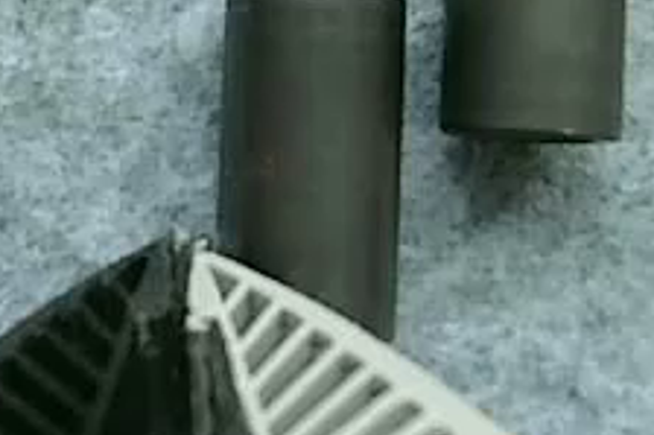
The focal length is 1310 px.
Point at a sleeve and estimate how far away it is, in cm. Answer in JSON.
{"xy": [310, 147], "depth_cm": 12.2}
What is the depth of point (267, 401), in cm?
10.5
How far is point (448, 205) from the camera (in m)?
0.137
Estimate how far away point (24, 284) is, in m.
0.134
